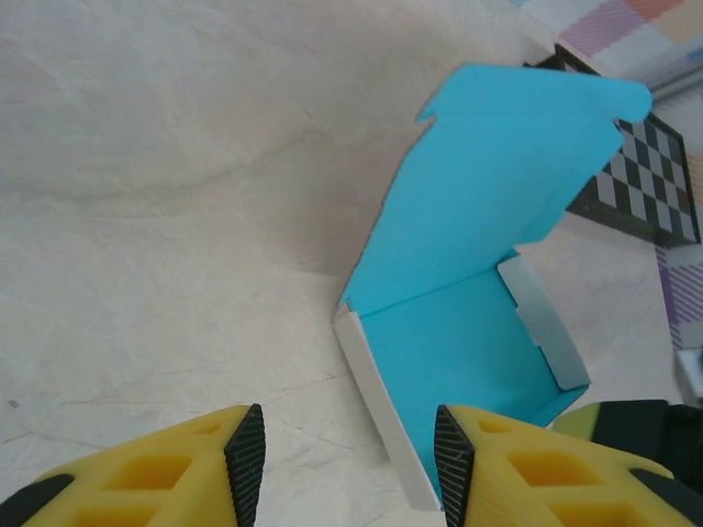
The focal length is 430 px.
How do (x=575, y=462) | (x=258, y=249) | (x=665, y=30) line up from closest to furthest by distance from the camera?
(x=575, y=462) → (x=258, y=249) → (x=665, y=30)

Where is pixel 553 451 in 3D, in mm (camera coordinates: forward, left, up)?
(69, -33, -30)

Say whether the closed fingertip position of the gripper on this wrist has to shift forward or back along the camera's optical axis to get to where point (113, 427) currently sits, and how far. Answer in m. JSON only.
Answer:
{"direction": "forward", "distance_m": 0.123}

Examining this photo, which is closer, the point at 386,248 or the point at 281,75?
the point at 386,248

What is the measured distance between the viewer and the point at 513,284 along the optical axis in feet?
1.328

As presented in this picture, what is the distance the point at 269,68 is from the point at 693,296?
2.334 ft

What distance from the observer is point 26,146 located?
219mm

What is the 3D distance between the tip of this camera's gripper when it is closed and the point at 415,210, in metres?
0.173

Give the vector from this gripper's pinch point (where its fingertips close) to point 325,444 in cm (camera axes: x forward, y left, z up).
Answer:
(18.7, 1.4, -8.1)

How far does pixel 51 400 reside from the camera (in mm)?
204

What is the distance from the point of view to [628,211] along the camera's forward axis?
1.698ft

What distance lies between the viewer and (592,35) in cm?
60.1

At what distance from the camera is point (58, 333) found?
0.211 metres

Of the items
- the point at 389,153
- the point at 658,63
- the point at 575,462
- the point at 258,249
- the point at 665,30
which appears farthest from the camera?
the point at 658,63

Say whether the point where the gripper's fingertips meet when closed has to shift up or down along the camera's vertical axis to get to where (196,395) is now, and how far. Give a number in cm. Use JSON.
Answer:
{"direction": "down", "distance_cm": 3.8}

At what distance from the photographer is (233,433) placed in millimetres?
74

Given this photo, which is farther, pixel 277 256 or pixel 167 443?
pixel 277 256

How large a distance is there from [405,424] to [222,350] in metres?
0.142

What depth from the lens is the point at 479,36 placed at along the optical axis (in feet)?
1.572

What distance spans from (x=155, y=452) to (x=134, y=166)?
8.58 inches

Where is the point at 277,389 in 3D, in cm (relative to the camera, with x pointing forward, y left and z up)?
(26.9, 4.2, -7.8)

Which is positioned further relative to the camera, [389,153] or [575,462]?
[389,153]

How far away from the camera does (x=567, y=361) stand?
1.275 ft

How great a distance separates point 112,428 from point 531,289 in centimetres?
35.2

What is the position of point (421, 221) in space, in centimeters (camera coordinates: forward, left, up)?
(26.1, -4.6, 2.6)

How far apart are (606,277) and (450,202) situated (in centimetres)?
38.5

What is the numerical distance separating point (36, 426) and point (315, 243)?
0.187 meters
